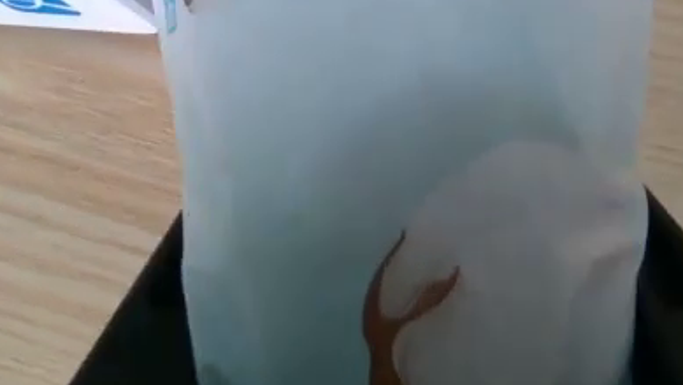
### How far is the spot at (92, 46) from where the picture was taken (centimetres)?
I'd say 14.8 cm.

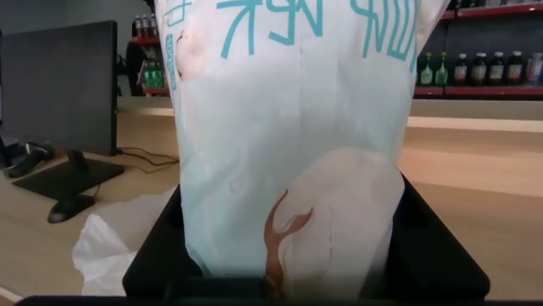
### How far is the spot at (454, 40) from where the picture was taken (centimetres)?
I'd say 174.5 cm.

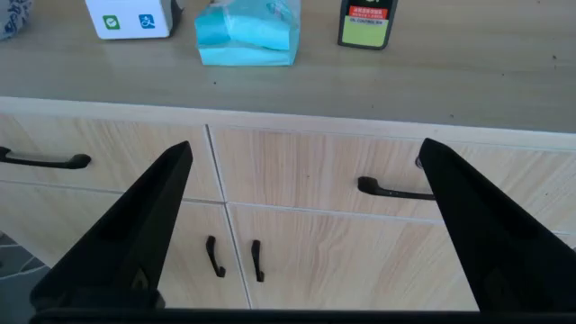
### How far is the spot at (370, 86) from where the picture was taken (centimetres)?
I'd say 27.3 cm.

